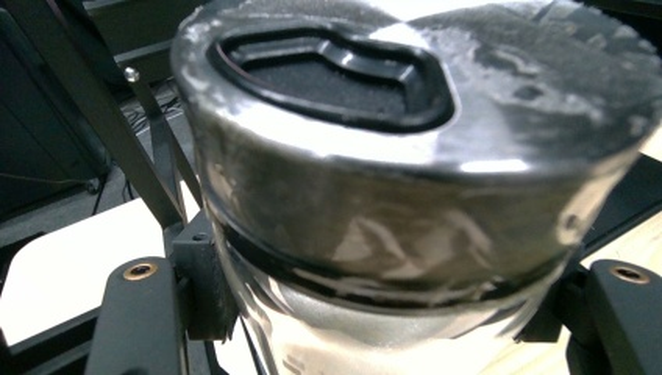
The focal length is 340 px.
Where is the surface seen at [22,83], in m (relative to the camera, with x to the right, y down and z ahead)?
(-0.996, -0.336, 1.086)

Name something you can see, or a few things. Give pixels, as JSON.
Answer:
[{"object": "tin", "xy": [406, 174]}]

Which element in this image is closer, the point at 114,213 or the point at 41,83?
the point at 114,213

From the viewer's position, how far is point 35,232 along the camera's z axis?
127.1 cm

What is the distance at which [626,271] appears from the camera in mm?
69

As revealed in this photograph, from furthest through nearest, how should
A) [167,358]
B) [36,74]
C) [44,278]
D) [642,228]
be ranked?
1. [36,74]
2. [44,278]
3. [642,228]
4. [167,358]

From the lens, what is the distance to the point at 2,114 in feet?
3.668

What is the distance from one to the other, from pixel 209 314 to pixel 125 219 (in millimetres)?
361

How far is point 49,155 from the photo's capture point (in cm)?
124.8

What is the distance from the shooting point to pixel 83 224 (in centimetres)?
37.9

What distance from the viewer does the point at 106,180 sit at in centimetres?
141.8

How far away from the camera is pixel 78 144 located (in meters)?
1.265

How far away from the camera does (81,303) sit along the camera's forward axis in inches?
12.38

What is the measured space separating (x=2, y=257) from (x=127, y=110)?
0.977 meters

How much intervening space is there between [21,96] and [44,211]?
1.596ft

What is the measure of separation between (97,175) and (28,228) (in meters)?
0.306

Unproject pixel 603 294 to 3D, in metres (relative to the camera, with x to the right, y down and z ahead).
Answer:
(0.051, 0.020, 0.064)

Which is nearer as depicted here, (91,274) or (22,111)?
(91,274)
